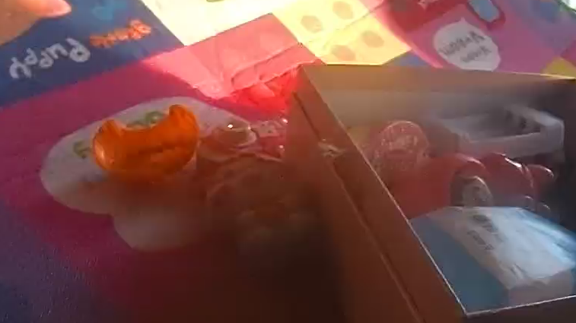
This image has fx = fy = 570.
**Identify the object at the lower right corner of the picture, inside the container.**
It is a blue and white packet.

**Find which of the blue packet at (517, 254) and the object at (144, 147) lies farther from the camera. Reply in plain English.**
The object at (144, 147) sits farther back.

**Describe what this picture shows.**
An open box holding assorted items, including something pink and a blue and white packet, sits on a colourful printed mat beside a shiny orange object, with part of a hand at the upper left.

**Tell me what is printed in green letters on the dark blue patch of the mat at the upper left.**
The lettering there that reads "Puppy" is white or pale, not green.

